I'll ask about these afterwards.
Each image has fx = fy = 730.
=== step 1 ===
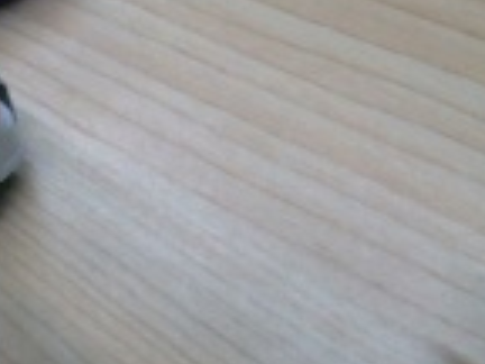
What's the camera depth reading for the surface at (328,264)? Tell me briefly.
The surface at (328,264) sits about 11.8 cm away.
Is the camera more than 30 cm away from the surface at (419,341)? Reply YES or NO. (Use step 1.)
NO
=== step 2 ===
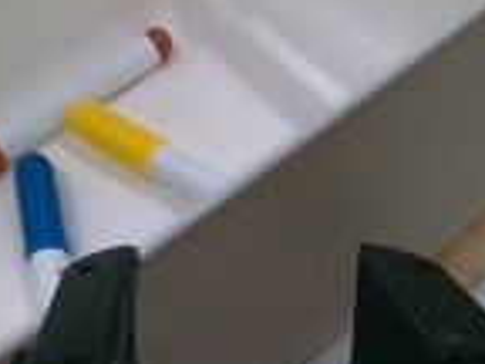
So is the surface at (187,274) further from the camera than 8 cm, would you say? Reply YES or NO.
YES
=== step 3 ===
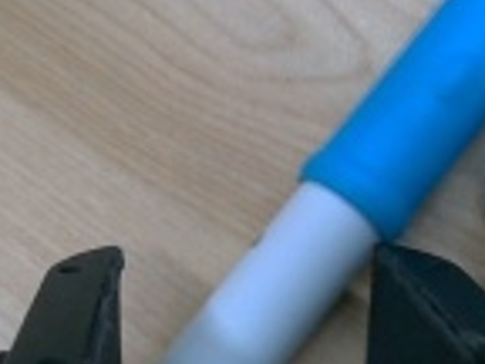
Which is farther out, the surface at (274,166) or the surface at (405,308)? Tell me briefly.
The more distant is the surface at (274,166).
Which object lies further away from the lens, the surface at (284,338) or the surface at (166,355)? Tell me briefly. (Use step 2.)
The surface at (284,338) is farther.
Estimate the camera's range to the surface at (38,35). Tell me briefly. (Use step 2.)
Roughly 30.0 cm from the viewpoint.
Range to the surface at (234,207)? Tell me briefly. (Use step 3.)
Looks like 11.9 cm.
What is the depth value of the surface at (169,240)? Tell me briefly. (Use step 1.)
Maybe 11.8 cm.
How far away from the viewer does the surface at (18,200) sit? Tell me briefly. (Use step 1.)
Somewhere near 12.1 cm.
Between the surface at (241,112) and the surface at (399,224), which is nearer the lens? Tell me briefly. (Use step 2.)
Looks like the surface at (399,224).
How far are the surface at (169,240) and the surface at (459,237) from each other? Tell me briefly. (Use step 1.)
They're about 4.7 cm apart.
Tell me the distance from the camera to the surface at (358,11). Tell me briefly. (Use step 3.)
The depth is 12.8 cm.
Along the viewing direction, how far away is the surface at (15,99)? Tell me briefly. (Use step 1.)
Approximately 13.3 cm.
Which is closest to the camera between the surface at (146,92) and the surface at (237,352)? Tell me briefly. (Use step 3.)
That would be the surface at (237,352).
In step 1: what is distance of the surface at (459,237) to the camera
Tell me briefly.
Its depth is about 12.2 cm.
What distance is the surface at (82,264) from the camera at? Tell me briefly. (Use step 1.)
I'd say 11.5 cm.
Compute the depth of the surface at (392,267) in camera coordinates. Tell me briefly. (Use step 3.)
I'd estimate 8.6 cm.
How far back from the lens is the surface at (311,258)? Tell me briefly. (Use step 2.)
Maybe 17.0 cm.
